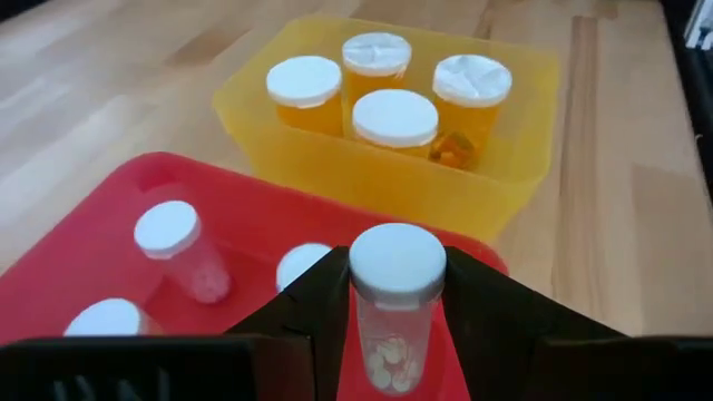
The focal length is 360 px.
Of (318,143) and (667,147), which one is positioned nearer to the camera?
(318,143)

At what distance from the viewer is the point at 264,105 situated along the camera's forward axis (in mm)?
246

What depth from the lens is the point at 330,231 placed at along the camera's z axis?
0.573 feet

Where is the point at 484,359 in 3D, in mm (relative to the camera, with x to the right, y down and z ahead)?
(25, 31, 73)

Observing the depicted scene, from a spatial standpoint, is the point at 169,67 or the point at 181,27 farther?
the point at 181,27

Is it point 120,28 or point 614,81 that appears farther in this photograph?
point 120,28

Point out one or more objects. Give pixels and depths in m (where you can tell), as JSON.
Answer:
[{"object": "yellow bin", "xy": [368, 179], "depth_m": 0.198}, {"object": "white cap", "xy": [398, 258], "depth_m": 0.099}, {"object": "clear medicine bottle", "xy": [396, 324]}, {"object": "red bin", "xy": [101, 217], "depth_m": 0.164}]

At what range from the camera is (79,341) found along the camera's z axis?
3.6 centimetres

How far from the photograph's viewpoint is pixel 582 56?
0.357m

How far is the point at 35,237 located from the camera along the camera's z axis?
0.230 m

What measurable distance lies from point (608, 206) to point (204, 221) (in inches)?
10.21

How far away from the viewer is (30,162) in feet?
0.896

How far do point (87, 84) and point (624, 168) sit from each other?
46.5cm

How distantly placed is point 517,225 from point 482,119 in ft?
0.236

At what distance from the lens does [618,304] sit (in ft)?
0.649

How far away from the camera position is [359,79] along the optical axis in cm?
23.2

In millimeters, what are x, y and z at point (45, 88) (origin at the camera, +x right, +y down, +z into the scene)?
(-293, -108, 332)

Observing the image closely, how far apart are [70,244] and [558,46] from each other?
1.424 ft
